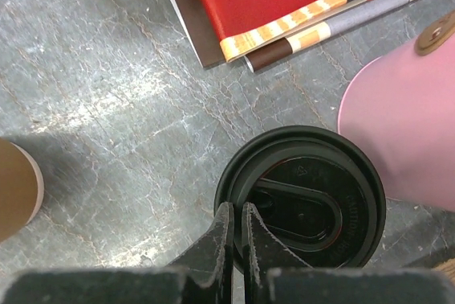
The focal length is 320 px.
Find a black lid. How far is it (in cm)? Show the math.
Position in the image: (314, 190)
Edges: (215, 199), (383, 194)
Apparent size = √((383 − 215)² + (199 − 194)²) = 168 px
Physical size ≈ 8.6 cm
Depth = focal length × physical size ÷ apparent size = 320 × 8.6 ÷ 168 = 16.4 cm
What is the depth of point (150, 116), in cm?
20.3
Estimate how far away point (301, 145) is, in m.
0.155
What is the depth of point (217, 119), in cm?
20.8
